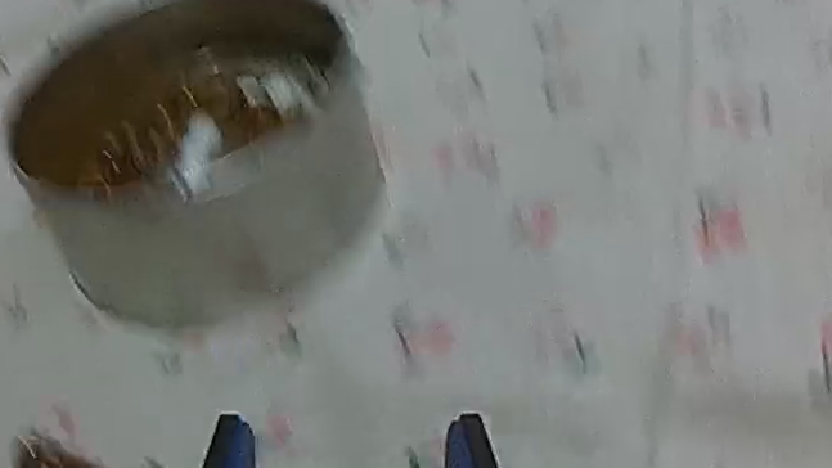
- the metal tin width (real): 3.3 inches
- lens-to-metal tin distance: 9.5 inches
